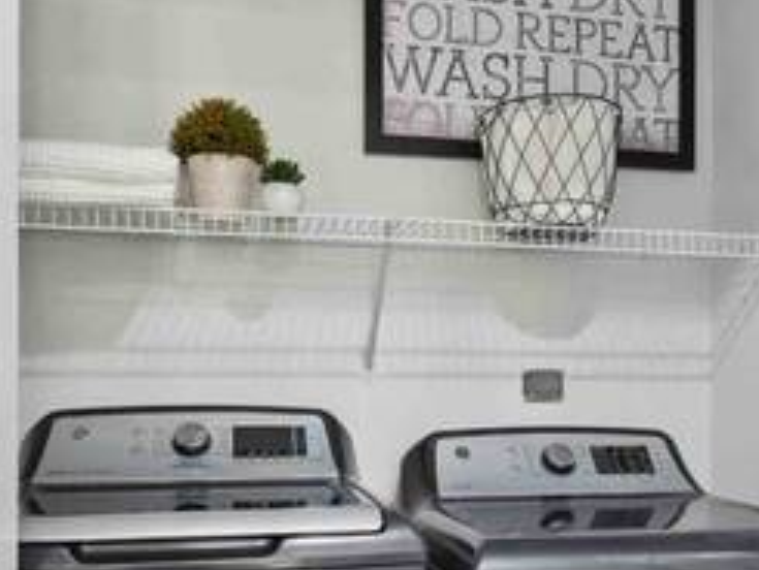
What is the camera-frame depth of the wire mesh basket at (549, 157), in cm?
210.2
